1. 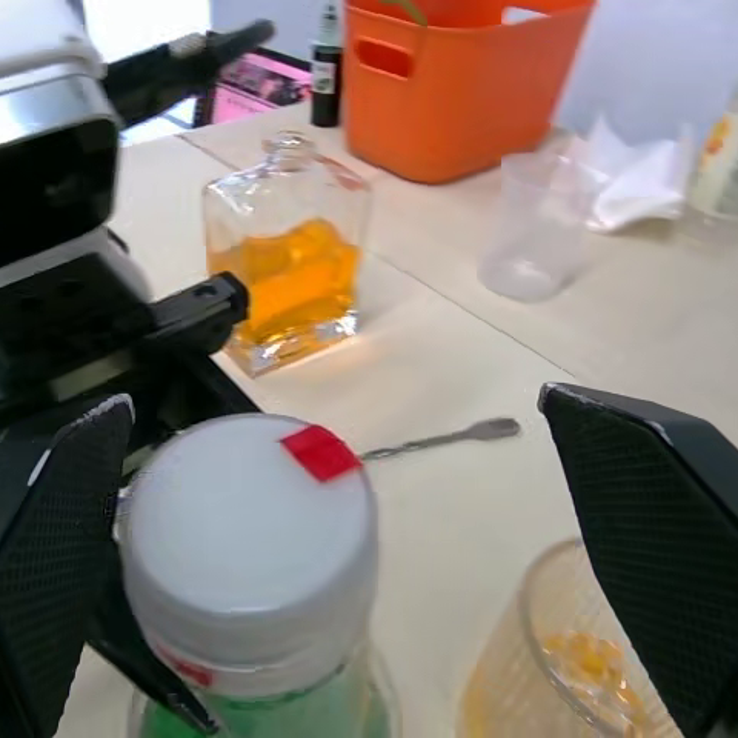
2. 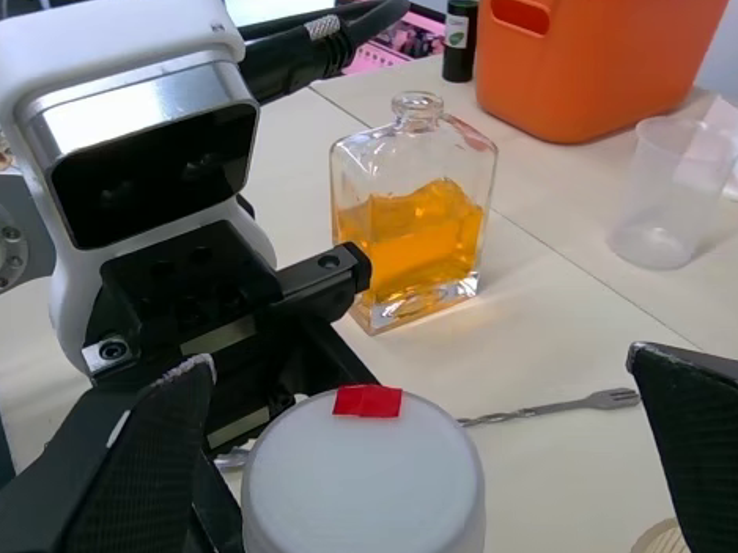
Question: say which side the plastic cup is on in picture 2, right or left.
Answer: Right.

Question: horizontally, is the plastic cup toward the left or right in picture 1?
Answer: Right.

